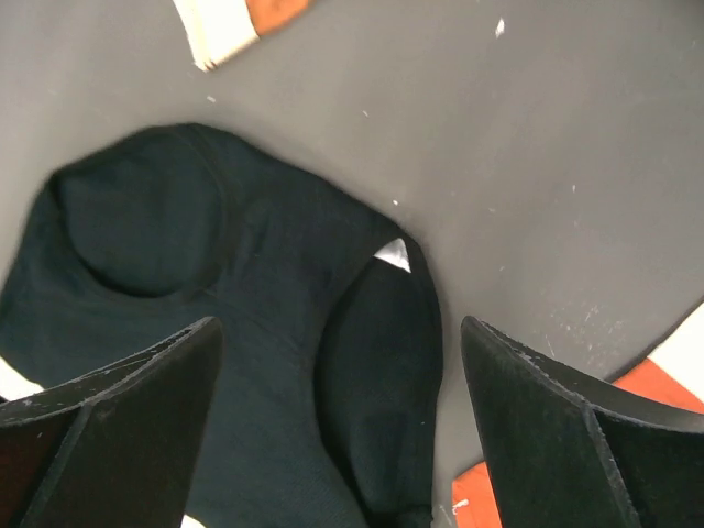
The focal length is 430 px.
Query: Would you say the black underwear located at column 243, row 330 lies more than 0.5 m from where the camera is?
Result: No.
Query: In the actual world, the black underwear located at column 243, row 330 is how far from the surface at column 48, row 67?
Result: About 0.206 m.
Query: Which is nearer to the camera, would you say: the surface at column 496, row 117 or the surface at column 166, row 36?
Result: The surface at column 496, row 117.
Query: What is the distance between the surface at column 166, row 36 and the surface at column 496, row 117, measured point to point?
Result: About 0.185 m.
Query: How far away does the surface at column 361, row 145 sit from the point where this was shot?
Result: About 0.210 m.
Query: whats closer to the camera the surface at column 327, row 267 or the surface at column 48, row 67
Result: The surface at column 327, row 267.
Query: Could you estimate how far the surface at column 202, row 18 is from the camera?
Result: About 0.228 m.
Query: What is the distance between the camera and the surface at column 209, row 369?
Result: About 0.134 m.
